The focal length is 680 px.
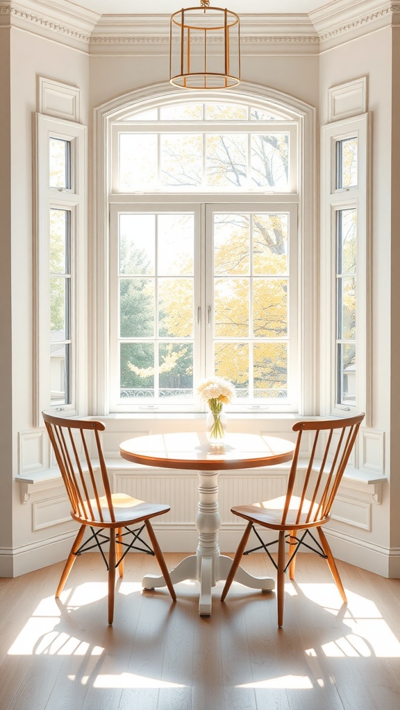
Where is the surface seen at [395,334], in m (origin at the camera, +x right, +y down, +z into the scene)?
(1.16, -0.12, 3.99)

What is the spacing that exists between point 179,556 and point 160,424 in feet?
2.81

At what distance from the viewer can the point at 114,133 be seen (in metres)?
4.60

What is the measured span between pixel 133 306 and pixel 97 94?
143cm

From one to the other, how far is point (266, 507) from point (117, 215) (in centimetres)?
225

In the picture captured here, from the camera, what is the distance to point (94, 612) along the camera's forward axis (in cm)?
339

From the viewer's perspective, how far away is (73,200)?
14.4ft

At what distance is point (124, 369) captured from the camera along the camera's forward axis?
4.69m

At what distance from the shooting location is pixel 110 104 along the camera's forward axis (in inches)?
177

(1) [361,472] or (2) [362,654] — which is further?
(1) [361,472]

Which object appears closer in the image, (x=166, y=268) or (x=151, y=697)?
(x=151, y=697)

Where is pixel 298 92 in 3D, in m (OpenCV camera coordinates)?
(0.65, -1.75, 4.49)

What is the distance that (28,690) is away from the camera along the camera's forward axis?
104 inches

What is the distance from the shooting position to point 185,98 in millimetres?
4551

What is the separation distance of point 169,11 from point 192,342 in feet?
7.03

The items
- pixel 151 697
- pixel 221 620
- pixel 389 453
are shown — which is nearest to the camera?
pixel 151 697

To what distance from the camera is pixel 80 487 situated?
4332 millimetres

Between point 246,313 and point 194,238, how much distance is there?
0.63 metres

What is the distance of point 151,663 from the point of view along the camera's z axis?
2.87 m

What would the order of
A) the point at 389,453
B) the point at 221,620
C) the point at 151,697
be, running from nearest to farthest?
the point at 151,697, the point at 221,620, the point at 389,453

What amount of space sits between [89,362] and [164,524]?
1.18 meters

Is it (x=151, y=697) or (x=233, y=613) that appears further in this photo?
(x=233, y=613)

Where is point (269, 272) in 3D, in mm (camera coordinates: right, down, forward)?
(475, -570, 4641)
